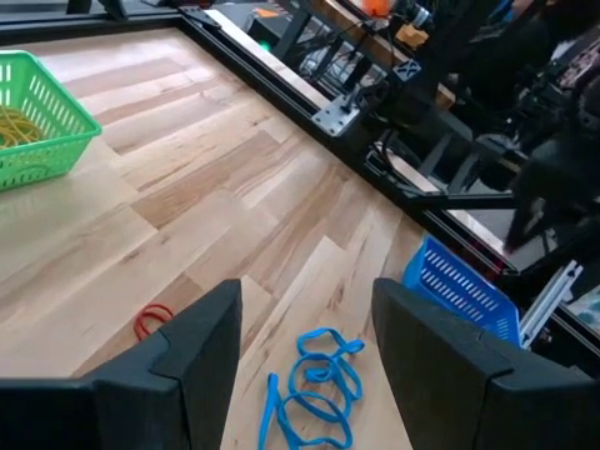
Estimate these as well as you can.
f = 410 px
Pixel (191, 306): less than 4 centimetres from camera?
no

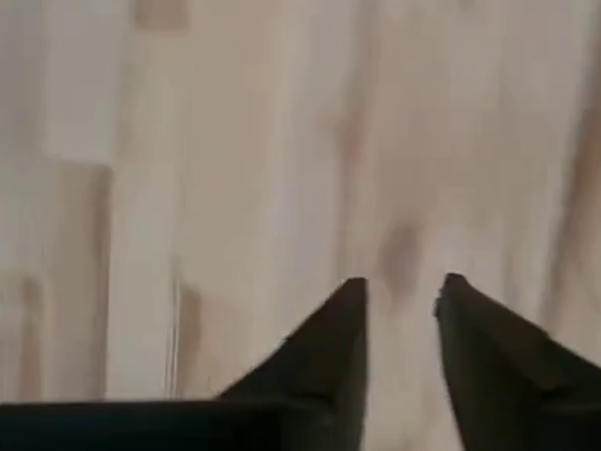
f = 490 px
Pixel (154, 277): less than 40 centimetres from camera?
yes

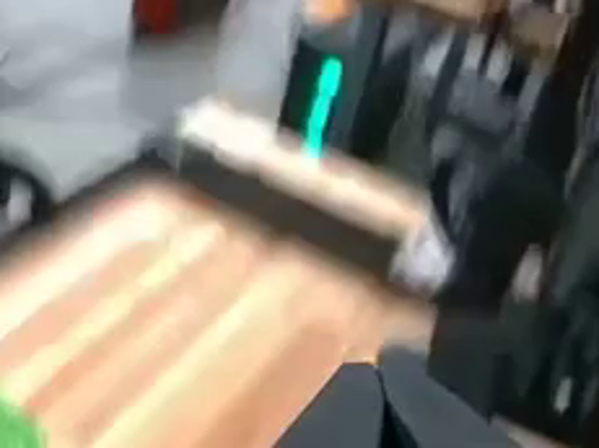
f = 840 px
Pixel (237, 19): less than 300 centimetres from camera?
no

